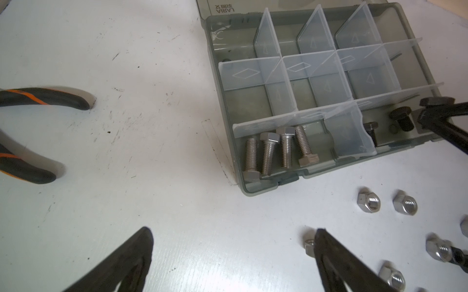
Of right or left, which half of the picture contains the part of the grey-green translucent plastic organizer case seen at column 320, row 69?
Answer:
right
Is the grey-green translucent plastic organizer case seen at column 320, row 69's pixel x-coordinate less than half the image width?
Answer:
no
